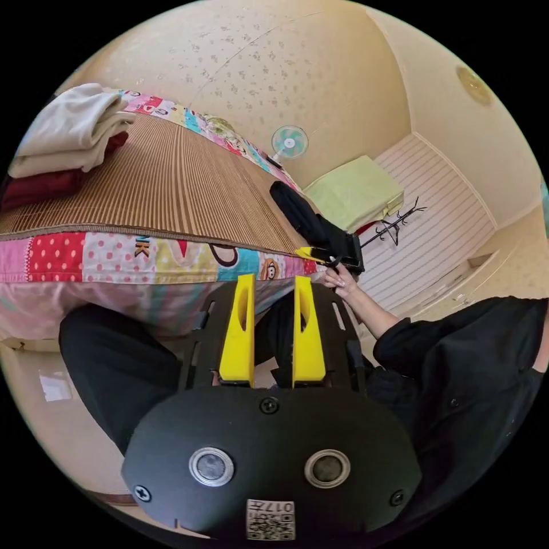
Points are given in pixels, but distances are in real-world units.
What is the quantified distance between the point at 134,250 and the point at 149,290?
6.5 cm

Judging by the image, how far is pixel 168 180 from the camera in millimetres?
273

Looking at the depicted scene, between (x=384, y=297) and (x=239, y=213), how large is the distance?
223.8 cm

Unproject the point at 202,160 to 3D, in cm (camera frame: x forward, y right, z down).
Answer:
(43.4, -26.3, -42.2)

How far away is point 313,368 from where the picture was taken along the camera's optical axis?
6.5 cm

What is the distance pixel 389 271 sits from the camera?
1.89 m

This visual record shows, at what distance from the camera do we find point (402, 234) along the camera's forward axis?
1.74 meters

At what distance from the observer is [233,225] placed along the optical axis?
0.36m

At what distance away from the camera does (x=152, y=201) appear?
220 millimetres

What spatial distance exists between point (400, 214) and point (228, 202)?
2301mm

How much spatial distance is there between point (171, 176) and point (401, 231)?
2448mm

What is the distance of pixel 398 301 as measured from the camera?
1.82 m

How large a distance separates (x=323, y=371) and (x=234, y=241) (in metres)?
0.32

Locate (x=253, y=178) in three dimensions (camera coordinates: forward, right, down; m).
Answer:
(0.678, -0.117, -0.495)

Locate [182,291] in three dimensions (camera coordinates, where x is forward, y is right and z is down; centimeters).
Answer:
(25.3, -16.8, 1.9)

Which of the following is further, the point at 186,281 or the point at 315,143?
the point at 315,143

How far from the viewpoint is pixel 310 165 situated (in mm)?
1698

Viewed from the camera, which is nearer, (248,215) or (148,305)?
(148,305)

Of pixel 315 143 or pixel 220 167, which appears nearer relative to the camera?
pixel 220 167

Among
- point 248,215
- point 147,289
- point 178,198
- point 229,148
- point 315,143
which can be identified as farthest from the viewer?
point 315,143

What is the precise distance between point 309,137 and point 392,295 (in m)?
2.21

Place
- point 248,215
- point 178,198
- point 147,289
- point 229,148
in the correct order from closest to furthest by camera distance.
point 147,289 → point 178,198 → point 248,215 → point 229,148

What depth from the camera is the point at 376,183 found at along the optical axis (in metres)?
1.61
